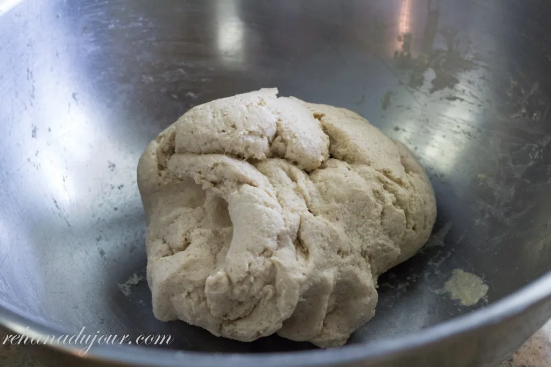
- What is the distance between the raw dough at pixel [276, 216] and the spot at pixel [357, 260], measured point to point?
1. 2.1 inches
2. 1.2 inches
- 1
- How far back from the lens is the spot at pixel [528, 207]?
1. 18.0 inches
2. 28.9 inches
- 1
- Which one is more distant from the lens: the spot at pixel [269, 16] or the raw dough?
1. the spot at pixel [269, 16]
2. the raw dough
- 1
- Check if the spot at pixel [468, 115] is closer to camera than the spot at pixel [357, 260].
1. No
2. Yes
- 1
